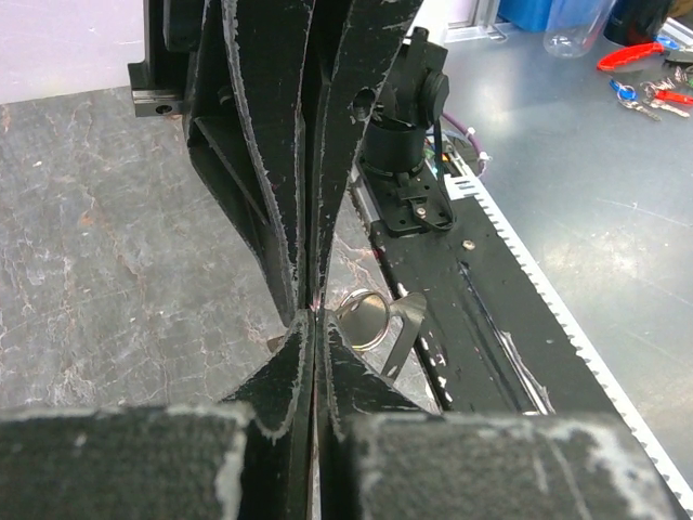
(1) For this image, determine the depth of the surface at (x=236, y=117). Round it.
Solution: ~16 cm.
(2) How far would I have to move to get from the surface at (x=592, y=87) to the surface at (x=75, y=98) in a straight line? Round it.
Solution: ~68 cm.
(3) The surface at (x=578, y=235) vs the surface at (x=365, y=102): how much deeper into the scene is the first? Round it.
Solution: ~31 cm.
(4) The surface at (x=586, y=48) or the surface at (x=9, y=346): which one is farther away from the camera?
Solution: The surface at (x=586, y=48).
(5) How far is the surface at (x=592, y=87) from me, looking through this camera? Round it.
Solution: ~62 cm.
(6) Tell me how far into the scene the surface at (x=75, y=98) sits, measured from the camera. Round it.
Solution: ~60 cm.
